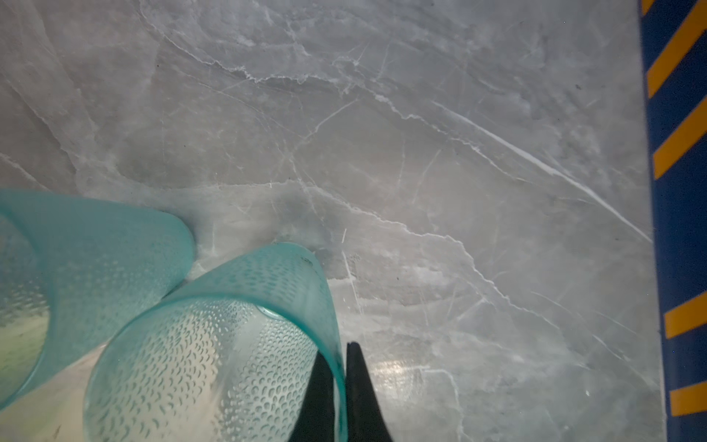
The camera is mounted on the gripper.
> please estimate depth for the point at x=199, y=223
around 7.8 in
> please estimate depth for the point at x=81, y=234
around 4.0 in
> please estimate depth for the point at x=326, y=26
around 7.9 in
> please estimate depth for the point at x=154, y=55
around 7.6 in
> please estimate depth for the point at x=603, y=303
around 8.7 in
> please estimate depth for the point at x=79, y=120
around 7.5 in
